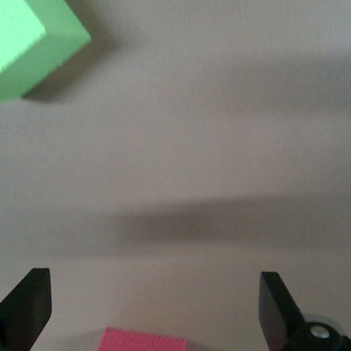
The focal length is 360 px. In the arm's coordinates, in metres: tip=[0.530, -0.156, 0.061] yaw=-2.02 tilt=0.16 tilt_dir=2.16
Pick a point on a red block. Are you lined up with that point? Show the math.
Red block: pixel (138, 350)
Going straight down, the gripper lands at: (170, 226)
Offset right in the image ≈ -0.023 m
Offset up in the image ≈ -0.088 m
Image right, in the arm's axes = (cos(yaw), sin(yaw)) = (cos(-2.02), sin(-2.02)) = (-0.434, -0.901)
Image up, in the arm's axes = (-sin(yaw), cos(yaw)) = (0.901, -0.434)
Move = offset right × image right + offset up × image up = -0.023 × (-0.434, -0.901) + (-0.088) × (0.901, -0.434) = (-0.069, 0.059) m
Goal = tip + move = (0.530, -0.156) + (-0.069, 0.059) = (0.461, -0.097) m
Distance to move = √((-0.069)² + 0.059²) = 0.091 m
Lined up (within 0.02 m)? 0.091 ≥ 0.02, so no
